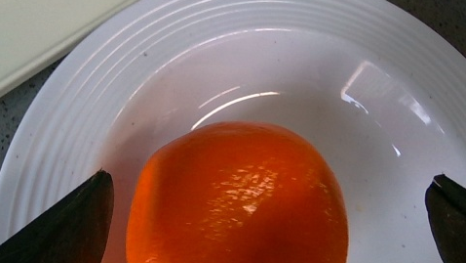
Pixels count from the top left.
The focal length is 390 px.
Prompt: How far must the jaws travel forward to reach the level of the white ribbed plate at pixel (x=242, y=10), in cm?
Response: 9.1 centimetres

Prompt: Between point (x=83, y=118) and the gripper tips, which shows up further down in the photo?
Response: the gripper tips

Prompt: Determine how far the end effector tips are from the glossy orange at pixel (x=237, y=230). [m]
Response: 0.014 metres

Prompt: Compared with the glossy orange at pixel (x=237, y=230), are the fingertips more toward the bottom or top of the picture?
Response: top

